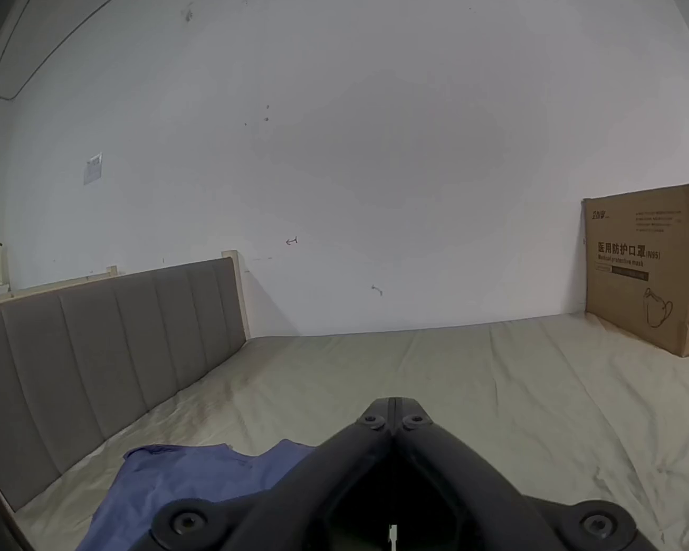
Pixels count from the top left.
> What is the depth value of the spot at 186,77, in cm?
About 121.1 cm.
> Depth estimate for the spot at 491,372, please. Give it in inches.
27.1 in or so.
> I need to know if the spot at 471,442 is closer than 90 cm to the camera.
yes
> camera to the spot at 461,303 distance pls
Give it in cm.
It's about 113.0 cm away.
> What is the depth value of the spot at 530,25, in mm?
About 868 mm.
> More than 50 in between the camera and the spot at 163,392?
no
